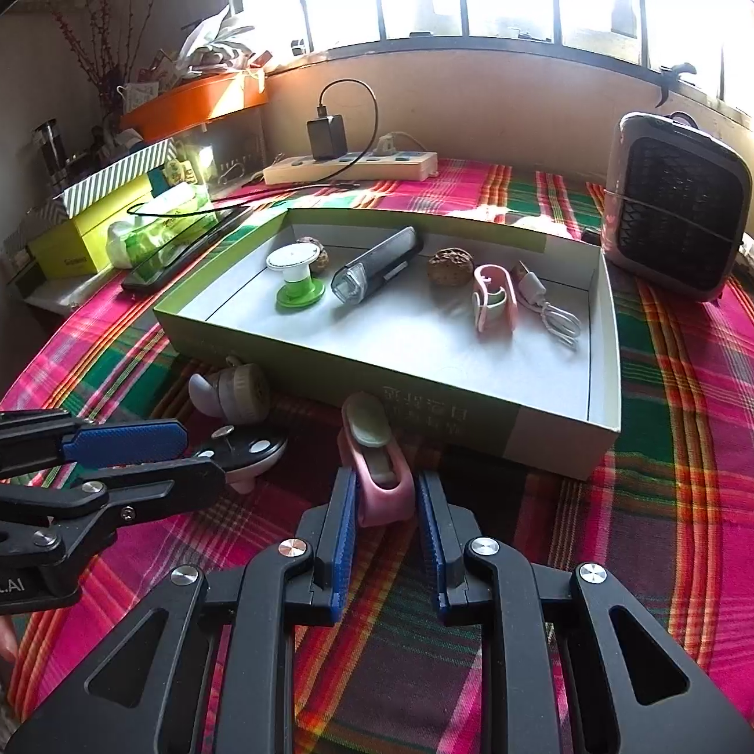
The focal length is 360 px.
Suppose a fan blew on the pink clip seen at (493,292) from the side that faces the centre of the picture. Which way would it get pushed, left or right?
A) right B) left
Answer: A) right
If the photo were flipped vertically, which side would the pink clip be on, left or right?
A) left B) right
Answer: B) right
